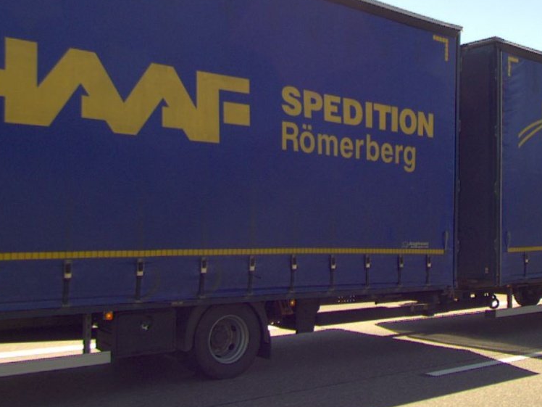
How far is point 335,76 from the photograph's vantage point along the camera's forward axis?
7.83 m

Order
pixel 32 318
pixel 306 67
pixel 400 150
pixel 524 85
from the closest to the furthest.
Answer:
pixel 32 318
pixel 306 67
pixel 400 150
pixel 524 85

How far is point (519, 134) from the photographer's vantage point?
9782 mm

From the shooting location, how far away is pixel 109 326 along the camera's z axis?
7.47 m

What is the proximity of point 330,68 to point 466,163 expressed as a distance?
2.44 metres

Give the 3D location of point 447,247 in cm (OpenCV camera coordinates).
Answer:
(221, 52, 882)

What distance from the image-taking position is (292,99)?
743cm

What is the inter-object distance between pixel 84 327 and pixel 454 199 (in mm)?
4696

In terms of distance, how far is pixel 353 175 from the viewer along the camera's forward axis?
25.9 ft

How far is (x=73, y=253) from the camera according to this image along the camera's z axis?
6010 mm

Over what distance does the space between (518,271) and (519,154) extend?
1.56 meters

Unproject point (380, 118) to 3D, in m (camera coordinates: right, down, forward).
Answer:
(1.26, -0.93, 8.18)

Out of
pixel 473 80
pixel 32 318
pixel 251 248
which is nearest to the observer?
pixel 32 318

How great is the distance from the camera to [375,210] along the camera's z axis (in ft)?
26.6

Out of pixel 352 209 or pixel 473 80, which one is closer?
pixel 352 209

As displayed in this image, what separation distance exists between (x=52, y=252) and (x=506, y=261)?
6225mm

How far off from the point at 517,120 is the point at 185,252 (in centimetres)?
544

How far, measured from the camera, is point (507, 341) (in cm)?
899

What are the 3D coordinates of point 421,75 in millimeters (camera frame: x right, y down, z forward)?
(1823, -1478, 8597)

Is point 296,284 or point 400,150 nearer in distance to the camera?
point 296,284

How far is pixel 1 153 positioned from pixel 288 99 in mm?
2866

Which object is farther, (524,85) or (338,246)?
(524,85)

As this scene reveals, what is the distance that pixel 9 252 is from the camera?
5709 millimetres
